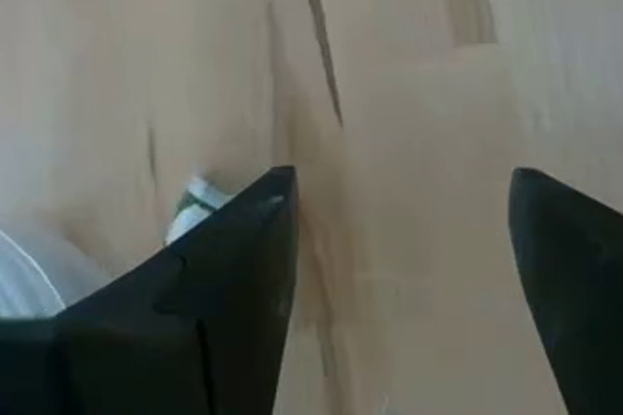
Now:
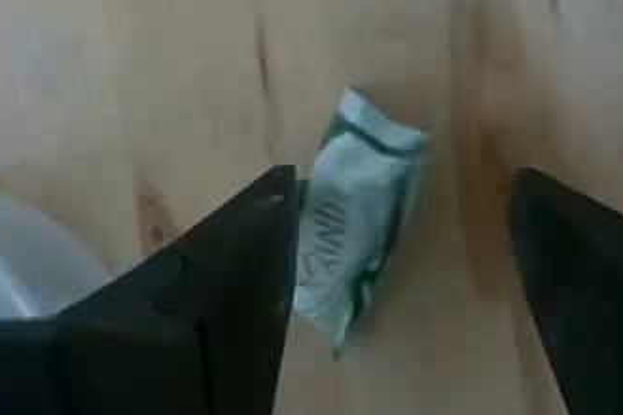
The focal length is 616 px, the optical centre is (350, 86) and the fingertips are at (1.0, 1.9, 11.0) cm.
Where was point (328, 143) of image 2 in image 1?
[181, 211]
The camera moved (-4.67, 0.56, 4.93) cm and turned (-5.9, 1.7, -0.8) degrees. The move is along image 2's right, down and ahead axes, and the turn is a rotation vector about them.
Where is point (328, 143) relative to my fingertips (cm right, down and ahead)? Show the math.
Match in image 1: (181, 211)
Lens distortion: small
Without the rotation = (181, 211) rotated by (5.9, -1.7, 0.8) degrees = (163, 144)
Shift in x = 163 − 328 = -165 px
Pixels from centre = 163 − 350 = -187 px
Depth = (focal length × move right − pixels from centre × move ahead) ÷ shift = (616 × (-4.67) − (-187) × 4.93) ÷ (-165) = (-2876.72 − (-921.91)) ÷ (-165) = -1954.81 ÷ (-165) = 11.8 cm
Right of the camera = (x − centre x) × depth ÷ focal length = (328 − 350) × 11.8 ÷ 616 = -0.4 cm
Down from the camera = (y − centre y) × depth ÷ focal length = (143 − 86) × 11.8 ÷ 616 = 1.1 cm
Offset = (right, down, depth) − fingertips = (-0.4, 1.1, 11.8) − (1.0, 1.9, 11.0) = (-1.4, -0.8, 0.8) cm
Between the fingers? maybe
